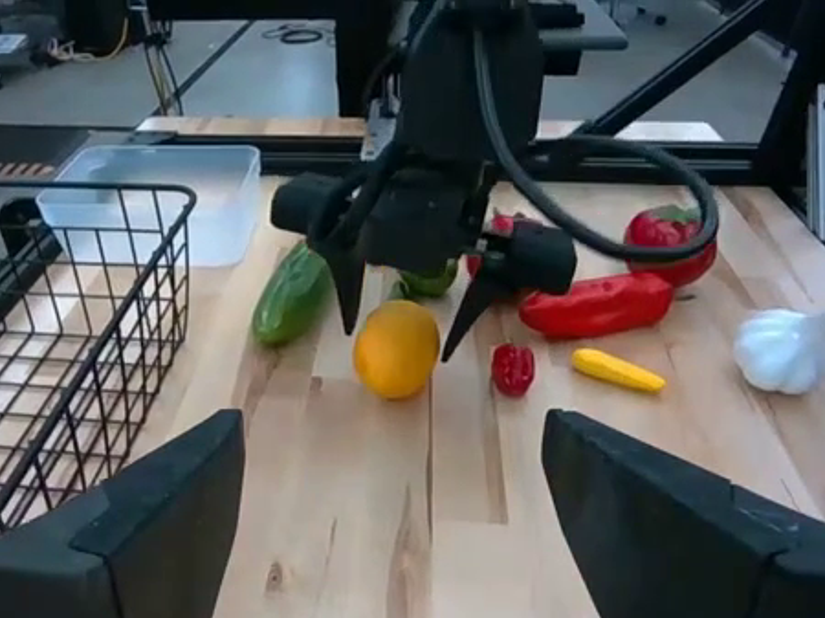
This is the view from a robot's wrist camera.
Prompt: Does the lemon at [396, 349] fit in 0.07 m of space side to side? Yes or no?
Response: yes

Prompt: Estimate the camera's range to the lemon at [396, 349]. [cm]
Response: 39.0 cm

